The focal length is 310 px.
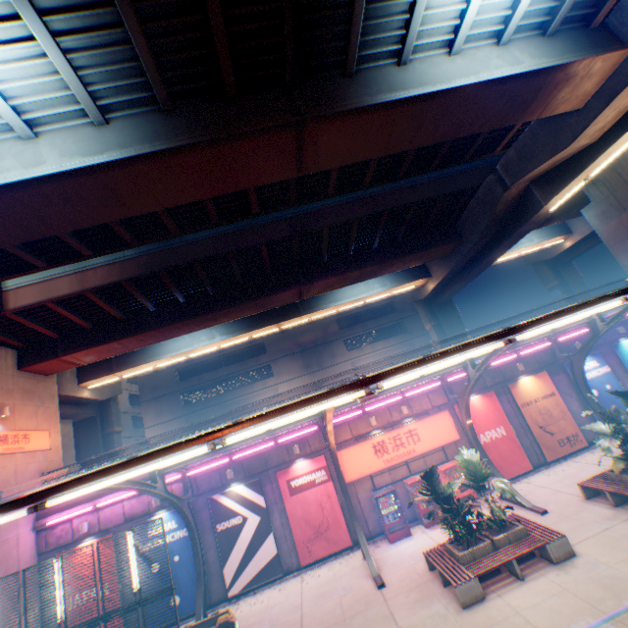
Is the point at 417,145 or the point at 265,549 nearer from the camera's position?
the point at 417,145

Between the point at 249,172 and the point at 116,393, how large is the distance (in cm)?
2472

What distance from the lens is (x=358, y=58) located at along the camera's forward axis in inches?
366

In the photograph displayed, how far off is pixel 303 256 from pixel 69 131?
40.6ft

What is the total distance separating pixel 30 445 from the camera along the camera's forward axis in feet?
53.0

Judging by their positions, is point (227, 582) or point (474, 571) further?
point (227, 582)

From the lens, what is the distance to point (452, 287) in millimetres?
26000

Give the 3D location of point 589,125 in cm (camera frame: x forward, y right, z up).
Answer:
(1198, 1050, 720)

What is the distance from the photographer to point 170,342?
76.2 feet

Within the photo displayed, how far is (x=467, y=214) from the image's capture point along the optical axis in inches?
776

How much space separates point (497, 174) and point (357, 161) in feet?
35.0

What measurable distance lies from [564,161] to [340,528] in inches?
809

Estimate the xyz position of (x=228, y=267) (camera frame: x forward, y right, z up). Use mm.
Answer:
(17516, -4789, 2600)

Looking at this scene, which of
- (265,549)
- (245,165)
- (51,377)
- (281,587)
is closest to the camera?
(245,165)

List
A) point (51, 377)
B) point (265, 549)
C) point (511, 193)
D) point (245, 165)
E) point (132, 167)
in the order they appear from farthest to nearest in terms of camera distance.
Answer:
1. point (51, 377)
2. point (511, 193)
3. point (265, 549)
4. point (245, 165)
5. point (132, 167)

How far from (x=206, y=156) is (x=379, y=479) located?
16518 mm

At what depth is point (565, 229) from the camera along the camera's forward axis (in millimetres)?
28000

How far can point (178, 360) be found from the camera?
24.3m

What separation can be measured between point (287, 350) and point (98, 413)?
20315 mm

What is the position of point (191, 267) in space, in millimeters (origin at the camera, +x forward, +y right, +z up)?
(16578, -6450, 2461)

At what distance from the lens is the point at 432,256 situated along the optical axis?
21781 mm

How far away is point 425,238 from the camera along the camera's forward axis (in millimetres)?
20719
